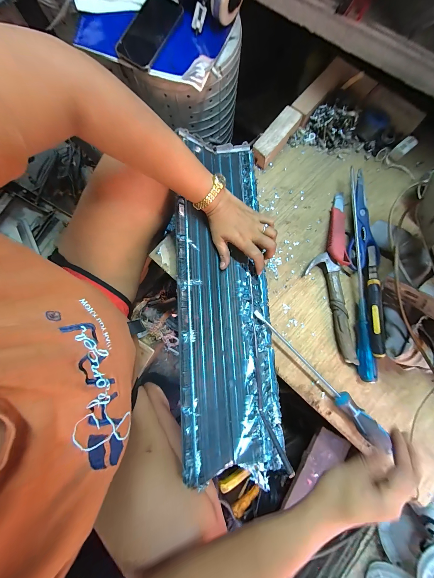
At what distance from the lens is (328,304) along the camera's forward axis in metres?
0.42

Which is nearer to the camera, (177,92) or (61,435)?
(61,435)

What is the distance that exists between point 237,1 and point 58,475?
2.674ft

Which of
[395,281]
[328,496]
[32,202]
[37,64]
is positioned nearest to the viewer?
[37,64]

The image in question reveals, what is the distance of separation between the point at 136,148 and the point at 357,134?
0.47 metres

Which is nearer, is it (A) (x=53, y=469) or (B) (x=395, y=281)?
(A) (x=53, y=469)

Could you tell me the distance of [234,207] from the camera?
1.239 ft

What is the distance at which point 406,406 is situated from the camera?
0.39m

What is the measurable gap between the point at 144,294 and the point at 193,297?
44.0 centimetres

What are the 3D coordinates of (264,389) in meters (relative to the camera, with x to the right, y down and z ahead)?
(0.083, 0.169, 0.386)

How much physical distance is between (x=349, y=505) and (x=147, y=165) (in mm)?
470

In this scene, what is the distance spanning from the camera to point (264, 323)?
398mm

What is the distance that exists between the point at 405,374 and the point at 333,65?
0.63 meters

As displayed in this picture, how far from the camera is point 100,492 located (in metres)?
0.23

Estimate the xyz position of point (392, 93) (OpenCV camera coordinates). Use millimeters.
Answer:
(359, -399, 436)

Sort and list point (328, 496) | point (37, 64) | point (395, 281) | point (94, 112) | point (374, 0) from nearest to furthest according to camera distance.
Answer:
point (37, 64), point (94, 112), point (328, 496), point (395, 281), point (374, 0)

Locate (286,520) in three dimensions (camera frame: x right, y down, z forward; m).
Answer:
(0.081, 0.268, 0.268)

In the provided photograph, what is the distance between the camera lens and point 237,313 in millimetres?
406

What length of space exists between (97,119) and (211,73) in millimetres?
398

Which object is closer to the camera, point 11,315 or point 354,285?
point 11,315

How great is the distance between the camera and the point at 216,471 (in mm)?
353

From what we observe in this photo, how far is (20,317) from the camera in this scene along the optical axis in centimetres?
18.8

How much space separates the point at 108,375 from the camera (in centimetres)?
25.3
